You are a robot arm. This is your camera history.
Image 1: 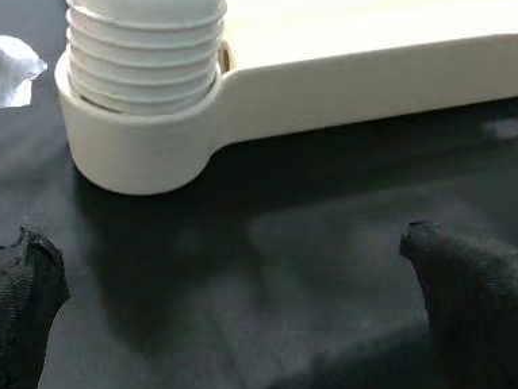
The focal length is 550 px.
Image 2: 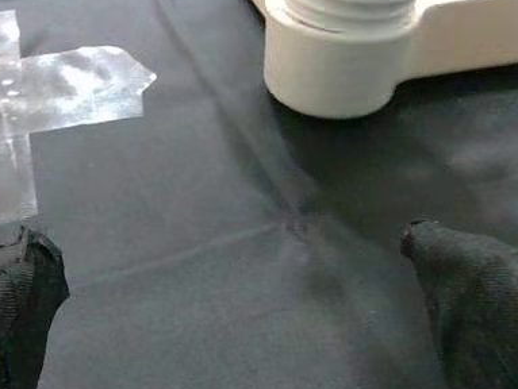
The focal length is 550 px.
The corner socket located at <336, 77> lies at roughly 0.20 meters from the camera.
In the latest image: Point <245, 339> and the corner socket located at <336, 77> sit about 0.10 meters from each other.
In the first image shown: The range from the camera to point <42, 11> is 0.26 meters.
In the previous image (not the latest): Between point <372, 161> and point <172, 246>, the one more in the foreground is point <172, 246>.
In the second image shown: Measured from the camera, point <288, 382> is 0.14 meters away.
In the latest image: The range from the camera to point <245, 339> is 0.15 meters.
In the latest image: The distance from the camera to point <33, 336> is 0.08 meters.
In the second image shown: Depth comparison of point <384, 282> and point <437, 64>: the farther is point <437, 64>.
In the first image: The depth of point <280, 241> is 0.18 meters.
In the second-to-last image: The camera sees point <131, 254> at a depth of 0.17 meters.
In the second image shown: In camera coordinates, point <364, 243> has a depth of 0.17 meters.
